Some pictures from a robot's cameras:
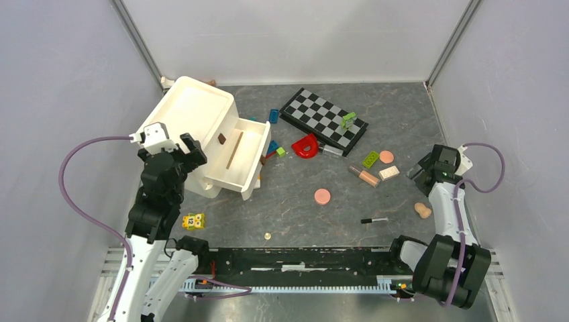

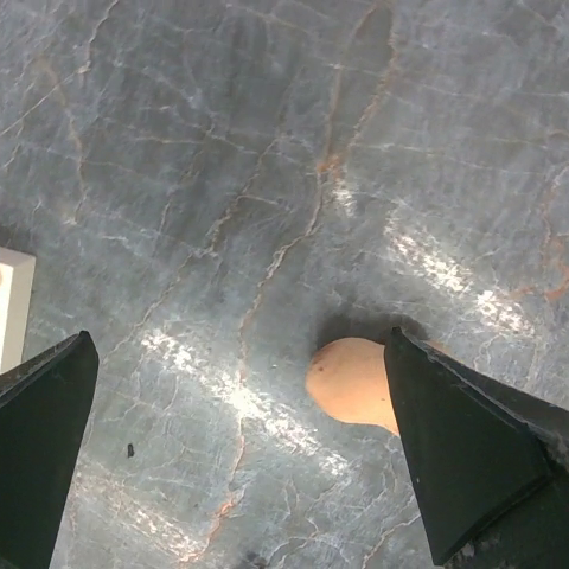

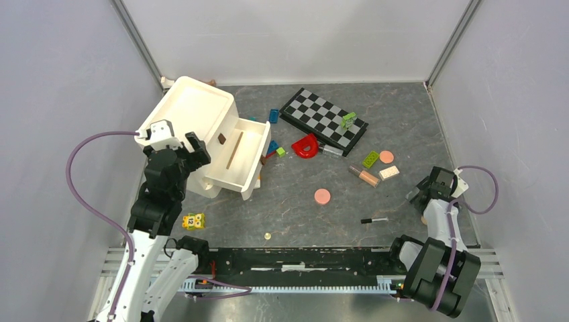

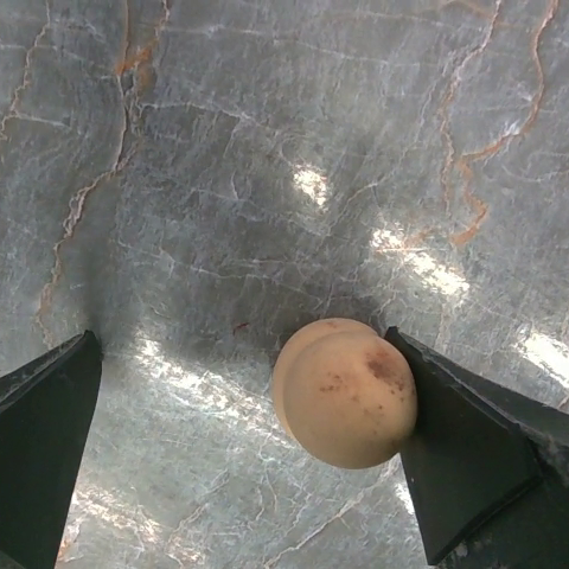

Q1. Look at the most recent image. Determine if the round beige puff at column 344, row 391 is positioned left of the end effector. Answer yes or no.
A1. No

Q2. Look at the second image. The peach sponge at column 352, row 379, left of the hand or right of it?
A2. Right, I think.

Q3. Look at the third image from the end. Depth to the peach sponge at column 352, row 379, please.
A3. Roughly 18.9 centimetres from the viewpoint.

